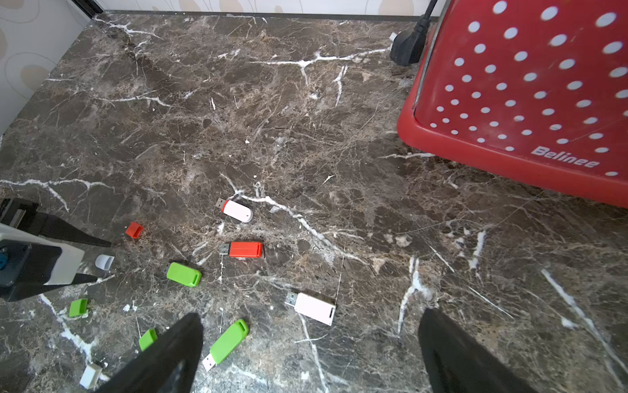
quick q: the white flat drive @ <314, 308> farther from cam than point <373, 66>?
No
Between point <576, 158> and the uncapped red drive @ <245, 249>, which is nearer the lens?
point <576, 158>
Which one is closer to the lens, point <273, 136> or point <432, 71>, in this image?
point <432, 71>
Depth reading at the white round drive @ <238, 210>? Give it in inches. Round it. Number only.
11
